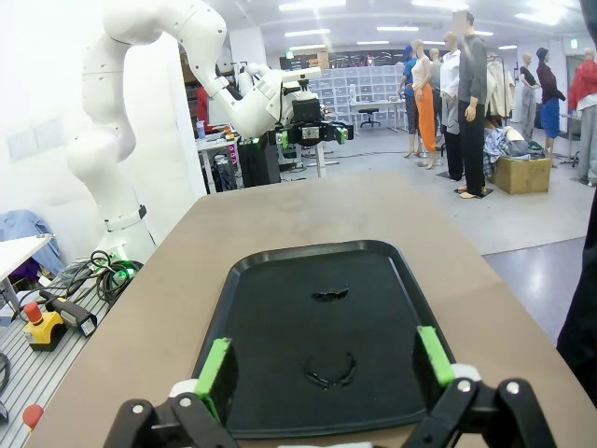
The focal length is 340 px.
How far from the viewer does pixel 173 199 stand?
72.41 inches

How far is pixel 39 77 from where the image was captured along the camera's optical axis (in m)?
1.476

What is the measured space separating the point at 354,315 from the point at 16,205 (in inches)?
102.44

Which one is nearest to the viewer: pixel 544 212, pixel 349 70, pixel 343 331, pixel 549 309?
pixel 343 331

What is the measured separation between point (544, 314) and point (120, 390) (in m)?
1.915

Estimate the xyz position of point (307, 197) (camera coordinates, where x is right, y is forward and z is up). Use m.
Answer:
(0.019, 0.812, 0.092)

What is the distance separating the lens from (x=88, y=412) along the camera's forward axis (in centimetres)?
28.6

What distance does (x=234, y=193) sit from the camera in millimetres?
923

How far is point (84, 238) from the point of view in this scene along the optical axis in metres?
1.956

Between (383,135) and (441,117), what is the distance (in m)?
1.877

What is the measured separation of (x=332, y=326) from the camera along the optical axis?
1.256ft

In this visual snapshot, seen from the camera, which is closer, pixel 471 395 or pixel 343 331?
pixel 471 395

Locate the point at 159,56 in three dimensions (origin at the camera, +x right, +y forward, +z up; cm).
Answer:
(-76.0, 150.7, 96.4)

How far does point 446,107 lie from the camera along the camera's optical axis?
11.126ft

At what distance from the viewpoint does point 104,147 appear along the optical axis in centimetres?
65.8

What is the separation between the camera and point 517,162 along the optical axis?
284.7cm

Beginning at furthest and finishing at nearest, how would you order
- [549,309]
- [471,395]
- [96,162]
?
[549,309] → [96,162] → [471,395]

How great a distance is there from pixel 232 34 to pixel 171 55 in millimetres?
4308

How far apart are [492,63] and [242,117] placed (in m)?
4.127

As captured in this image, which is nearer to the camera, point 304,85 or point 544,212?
point 304,85

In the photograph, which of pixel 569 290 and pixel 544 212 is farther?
pixel 544 212

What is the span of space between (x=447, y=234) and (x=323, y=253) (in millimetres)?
224

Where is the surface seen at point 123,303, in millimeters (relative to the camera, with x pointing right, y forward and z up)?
(-287, 482, -112)
